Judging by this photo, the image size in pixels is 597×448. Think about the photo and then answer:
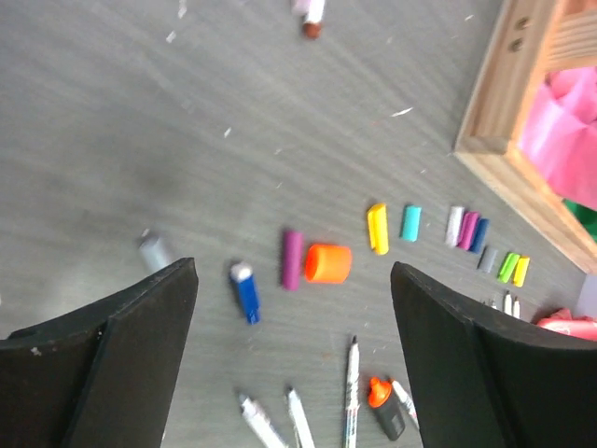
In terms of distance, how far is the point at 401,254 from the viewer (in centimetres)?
33.7

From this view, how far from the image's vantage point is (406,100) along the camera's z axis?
301mm

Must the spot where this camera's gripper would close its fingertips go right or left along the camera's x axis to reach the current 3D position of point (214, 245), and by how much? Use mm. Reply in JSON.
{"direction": "left", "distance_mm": 49}

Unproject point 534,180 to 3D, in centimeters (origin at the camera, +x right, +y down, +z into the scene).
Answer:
(23.5, -4.5, 36.0)

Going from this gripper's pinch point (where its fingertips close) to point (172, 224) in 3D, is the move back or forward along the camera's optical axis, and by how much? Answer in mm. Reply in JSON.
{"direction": "forward", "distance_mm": 54}

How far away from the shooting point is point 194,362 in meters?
0.228

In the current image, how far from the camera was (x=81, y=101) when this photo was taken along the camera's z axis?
6.59 inches

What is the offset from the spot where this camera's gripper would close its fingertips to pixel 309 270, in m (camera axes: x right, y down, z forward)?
(0.010, 0.015, 0.114)

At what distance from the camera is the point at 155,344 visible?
0.103 m

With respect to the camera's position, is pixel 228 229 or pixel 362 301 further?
pixel 362 301

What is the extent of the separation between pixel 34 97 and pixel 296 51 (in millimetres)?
146

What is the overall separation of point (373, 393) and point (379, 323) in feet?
0.213

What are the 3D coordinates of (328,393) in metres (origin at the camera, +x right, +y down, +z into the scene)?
(0.026, 0.143, 0.311)

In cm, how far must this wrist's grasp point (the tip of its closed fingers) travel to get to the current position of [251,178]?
9.5

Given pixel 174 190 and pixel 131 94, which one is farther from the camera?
pixel 174 190

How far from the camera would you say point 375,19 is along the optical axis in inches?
10.45

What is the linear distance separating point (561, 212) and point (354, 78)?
0.320 metres

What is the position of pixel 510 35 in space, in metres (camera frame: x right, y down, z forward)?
(0.202, -0.181, 0.344)

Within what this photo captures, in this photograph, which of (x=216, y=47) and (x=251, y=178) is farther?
(x=251, y=178)

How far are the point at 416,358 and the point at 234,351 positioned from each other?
0.513ft

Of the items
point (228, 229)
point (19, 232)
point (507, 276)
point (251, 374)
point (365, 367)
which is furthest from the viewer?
point (507, 276)

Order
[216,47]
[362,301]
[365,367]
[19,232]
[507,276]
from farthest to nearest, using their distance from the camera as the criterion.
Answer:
1. [507,276]
2. [365,367]
3. [362,301]
4. [216,47]
5. [19,232]

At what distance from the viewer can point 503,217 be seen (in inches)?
17.67

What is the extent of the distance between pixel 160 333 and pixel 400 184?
0.256 meters

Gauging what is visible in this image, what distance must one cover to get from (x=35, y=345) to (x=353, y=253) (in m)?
0.254

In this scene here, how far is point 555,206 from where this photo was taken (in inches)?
16.06

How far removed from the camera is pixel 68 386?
64mm
